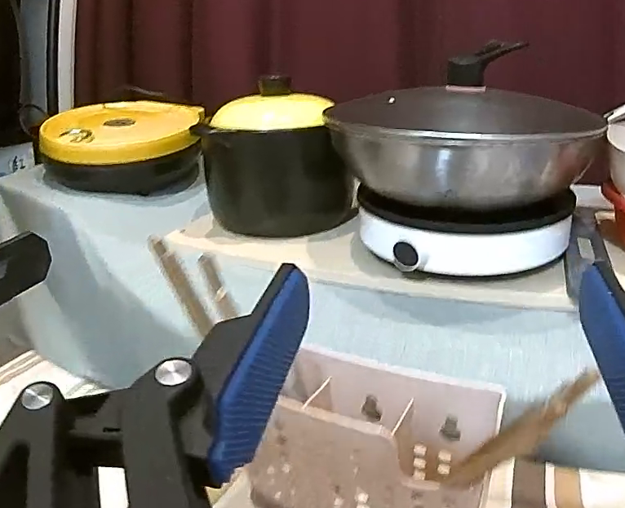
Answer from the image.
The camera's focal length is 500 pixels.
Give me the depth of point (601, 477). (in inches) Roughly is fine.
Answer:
15
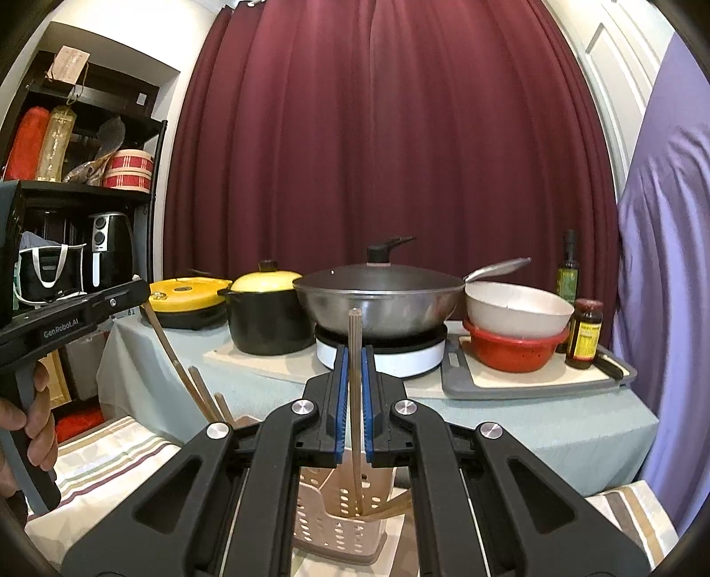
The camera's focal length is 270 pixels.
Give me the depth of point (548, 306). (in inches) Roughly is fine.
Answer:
18
